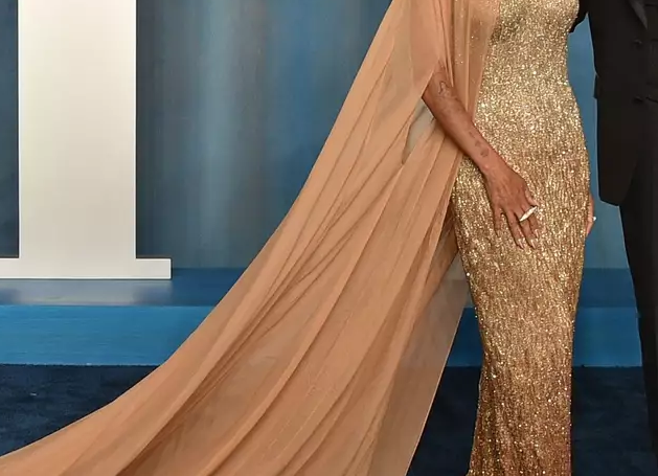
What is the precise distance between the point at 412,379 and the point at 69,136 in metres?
2.12

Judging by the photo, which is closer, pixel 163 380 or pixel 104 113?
pixel 163 380

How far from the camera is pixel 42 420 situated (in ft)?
14.3

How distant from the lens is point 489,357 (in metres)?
3.17

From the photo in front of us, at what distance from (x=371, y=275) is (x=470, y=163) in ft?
1.14

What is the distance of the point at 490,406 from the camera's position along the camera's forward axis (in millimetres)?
3171

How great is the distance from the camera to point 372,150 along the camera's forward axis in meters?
3.27

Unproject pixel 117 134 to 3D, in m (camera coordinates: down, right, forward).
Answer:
(-0.34, -0.69, 5.15)

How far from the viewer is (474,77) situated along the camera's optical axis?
10.3 feet

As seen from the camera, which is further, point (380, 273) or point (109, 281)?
point (109, 281)

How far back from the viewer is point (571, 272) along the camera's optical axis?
3.14 metres

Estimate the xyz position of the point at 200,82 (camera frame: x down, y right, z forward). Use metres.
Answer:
(-0.54, -0.45, 5.53)

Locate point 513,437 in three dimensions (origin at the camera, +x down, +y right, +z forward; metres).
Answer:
(0.39, 0.36, 3.14)

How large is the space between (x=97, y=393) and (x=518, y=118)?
77.3 inches

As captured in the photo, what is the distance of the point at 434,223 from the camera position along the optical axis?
322 cm

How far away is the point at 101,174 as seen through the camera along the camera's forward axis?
516cm

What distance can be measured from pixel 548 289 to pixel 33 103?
2492 mm

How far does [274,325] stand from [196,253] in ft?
7.42

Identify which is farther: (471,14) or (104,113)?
(104,113)

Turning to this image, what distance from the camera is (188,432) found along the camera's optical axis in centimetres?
342

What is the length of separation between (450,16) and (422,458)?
1413mm
